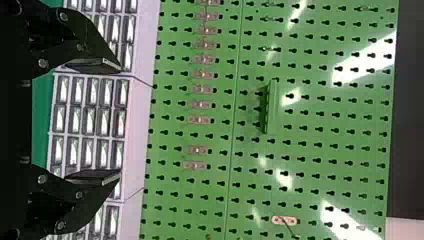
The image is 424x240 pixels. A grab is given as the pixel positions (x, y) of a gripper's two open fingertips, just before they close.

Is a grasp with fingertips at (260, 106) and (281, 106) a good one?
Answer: Yes

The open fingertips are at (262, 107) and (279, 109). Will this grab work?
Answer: Yes

